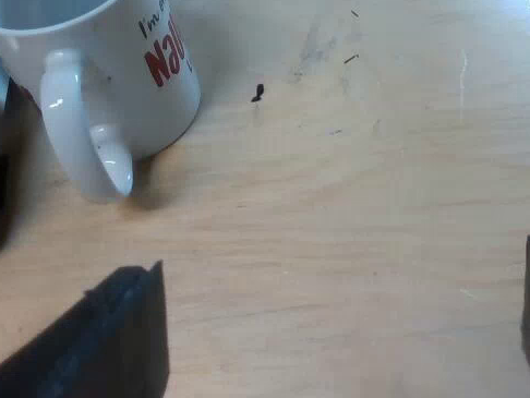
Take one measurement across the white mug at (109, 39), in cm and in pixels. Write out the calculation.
Physical span: about 7.2 cm
Edges: (28, 90), (167, 3)
Apparent span = sqrt((167 - 28)^2 + (90 - 3)^2) = 164 px
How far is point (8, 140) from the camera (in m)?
0.359
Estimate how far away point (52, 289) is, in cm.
30.3
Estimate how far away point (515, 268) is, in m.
0.283
